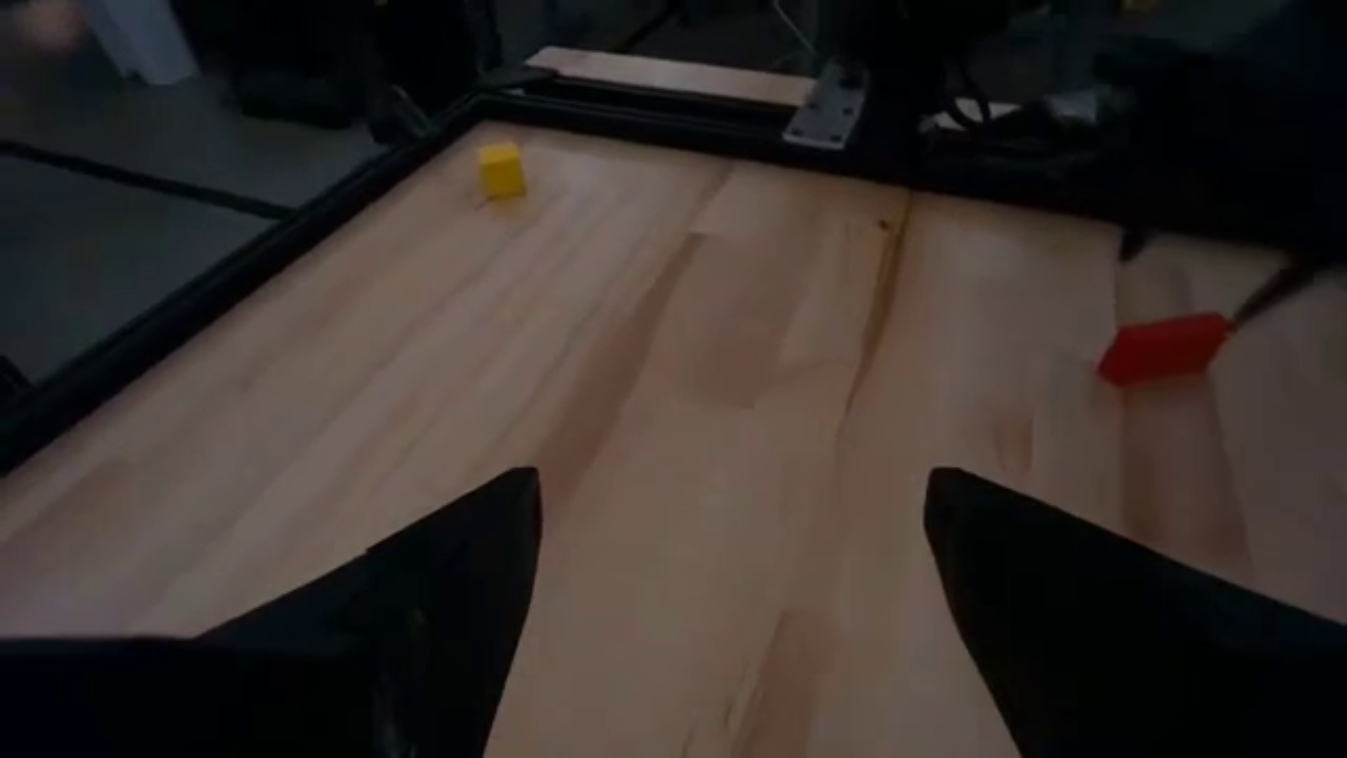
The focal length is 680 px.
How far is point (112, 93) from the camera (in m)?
2.861
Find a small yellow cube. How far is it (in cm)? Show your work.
Location: (497, 156)
Opposite edges: (497, 143), (505, 196)
Size in the image = sqrt((505 - 497)^2 + (196 - 143)^2) = 54 px
True size ≈ 4.0 cm
Distance = focal length * true size / size in the image = 680 * 4.0 / 54 = 50.4 cm
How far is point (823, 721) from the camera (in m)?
0.254
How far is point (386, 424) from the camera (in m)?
0.363
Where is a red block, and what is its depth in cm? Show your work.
Location: (1167, 348)
Opposite edges: (1102, 361), (1226, 337)
Size in the image = sqrt((1226 - 1102)^2 + (361 - 337)^2) = 126 px
True size ≈ 6.4 cm
Distance = focal length * true size / size in the image = 680 * 6.4 / 126 = 34.5 cm
